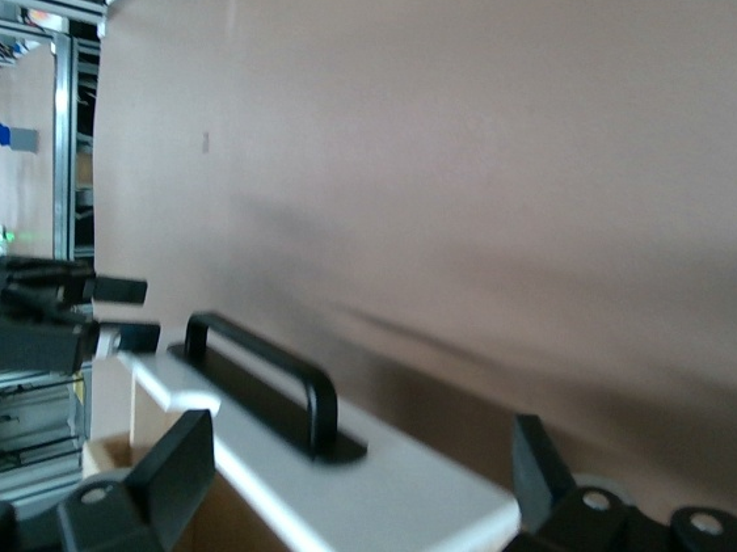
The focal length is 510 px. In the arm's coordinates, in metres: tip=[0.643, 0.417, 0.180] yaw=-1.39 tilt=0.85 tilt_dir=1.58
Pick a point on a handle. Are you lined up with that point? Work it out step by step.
Handle: at (323, 424)
Going straight down, the gripper lands at: (616, 344)
Error right in the picture: about -0.081 m
Error up in the picture: about -0.029 m
Picture right, in the arm's axes = (cos(yaw), sin(yaw)) = (cos(-1.39), sin(-1.39)) = (0.180, -0.984)
Picture up, in the arm's axes = (-sin(yaw), cos(yaw)) = (0.984, 0.180)
Move = error right * picture right + error up * picture up = -0.081 * (0.180, -0.984) + (-0.029) * (0.984, 0.180) = (-0.043, 0.074) m
Goal = tip + move = (0.643, 0.417) + (-0.043, 0.074) = (0.600, 0.491) m
Distance to move = sqrt((-0.043)^2 + 0.074^2) = 0.086 m
Lined up (within 0.02 m)? 0.086 >= 0.02, so no
